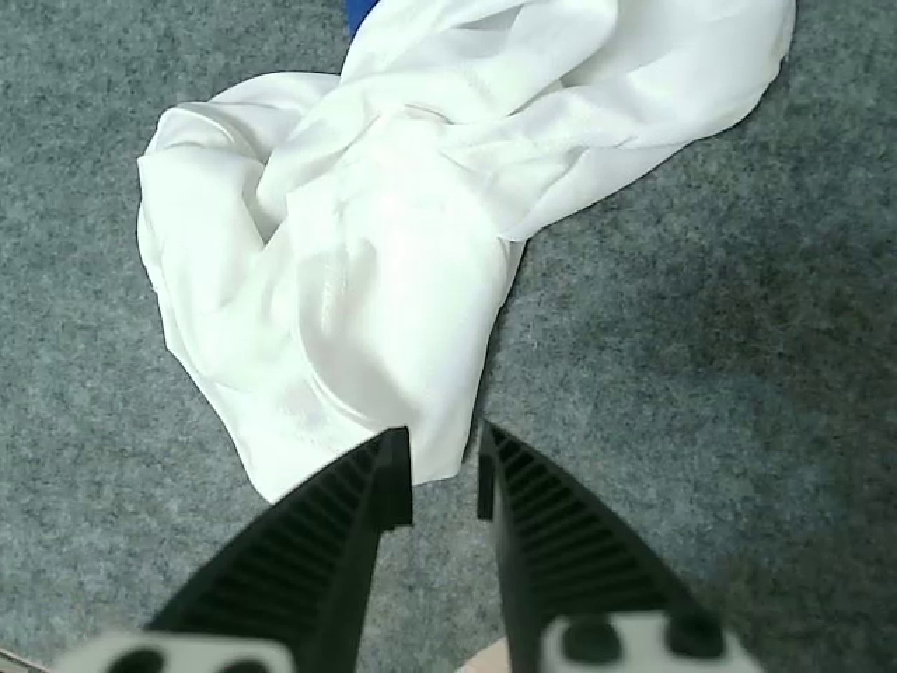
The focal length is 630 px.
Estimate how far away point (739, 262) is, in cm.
22.5
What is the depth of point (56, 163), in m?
0.27
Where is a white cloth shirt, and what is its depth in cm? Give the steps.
Pixel: (334, 223)
Edge pixels: (180, 359), (787, 47)
Size in the image = √((787 − 180)² + (359 − 47)²) = 682 px
Actual size ≈ 23.8 cm
Distance from the camera = focal length × actual size / size in the image = 630 × 23.8 / 682 = 22.0 cm
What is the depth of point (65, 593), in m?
0.26
